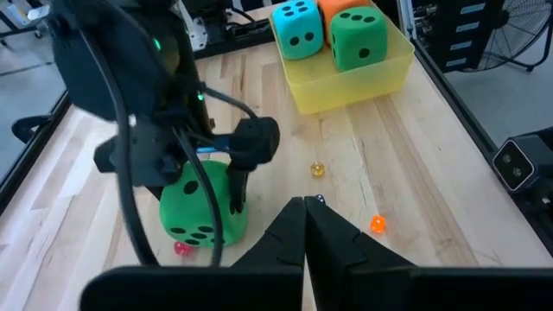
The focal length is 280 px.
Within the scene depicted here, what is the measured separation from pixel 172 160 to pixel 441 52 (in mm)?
687

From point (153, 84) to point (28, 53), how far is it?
4.596 metres

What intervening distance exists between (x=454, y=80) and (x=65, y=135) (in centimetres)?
185.8

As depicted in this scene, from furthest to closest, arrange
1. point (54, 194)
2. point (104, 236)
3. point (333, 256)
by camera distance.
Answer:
point (54, 194)
point (104, 236)
point (333, 256)

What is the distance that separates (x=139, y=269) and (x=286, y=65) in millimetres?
546

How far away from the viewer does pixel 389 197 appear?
0.334m

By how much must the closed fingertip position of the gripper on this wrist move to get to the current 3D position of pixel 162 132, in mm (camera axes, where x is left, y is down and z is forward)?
(104, -40, 115)

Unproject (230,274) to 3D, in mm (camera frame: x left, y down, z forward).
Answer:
(6, 15, 35)

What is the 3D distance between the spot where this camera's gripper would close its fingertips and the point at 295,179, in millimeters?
270

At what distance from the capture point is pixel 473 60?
66.9cm

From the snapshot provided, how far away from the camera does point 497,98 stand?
58.68 inches

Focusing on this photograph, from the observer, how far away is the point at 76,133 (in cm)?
55.5

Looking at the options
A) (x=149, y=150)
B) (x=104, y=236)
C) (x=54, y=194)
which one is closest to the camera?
(x=149, y=150)

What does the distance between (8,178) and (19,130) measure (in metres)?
0.133

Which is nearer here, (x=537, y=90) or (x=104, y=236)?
(x=104, y=236)

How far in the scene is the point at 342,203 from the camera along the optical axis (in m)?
0.343

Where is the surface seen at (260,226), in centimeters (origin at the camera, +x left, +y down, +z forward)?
(2.3, 8.5, 34.6)

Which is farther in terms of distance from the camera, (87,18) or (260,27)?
(260,27)

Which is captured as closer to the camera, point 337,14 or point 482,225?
point 482,225

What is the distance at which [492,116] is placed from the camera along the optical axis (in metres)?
1.425

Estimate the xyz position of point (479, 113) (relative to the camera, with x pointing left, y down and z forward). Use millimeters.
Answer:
(-1052, -234, 1450)

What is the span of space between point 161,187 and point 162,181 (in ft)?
0.323

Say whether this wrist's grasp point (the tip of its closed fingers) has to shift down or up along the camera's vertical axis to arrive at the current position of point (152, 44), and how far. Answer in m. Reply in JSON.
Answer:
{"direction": "up", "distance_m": 0.087}

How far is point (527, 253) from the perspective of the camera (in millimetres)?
269

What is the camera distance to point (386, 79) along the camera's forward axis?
0.416 meters

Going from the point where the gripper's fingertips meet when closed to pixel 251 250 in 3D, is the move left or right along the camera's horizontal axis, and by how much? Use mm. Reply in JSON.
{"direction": "left", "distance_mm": 17}

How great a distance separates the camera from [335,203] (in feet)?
1.131
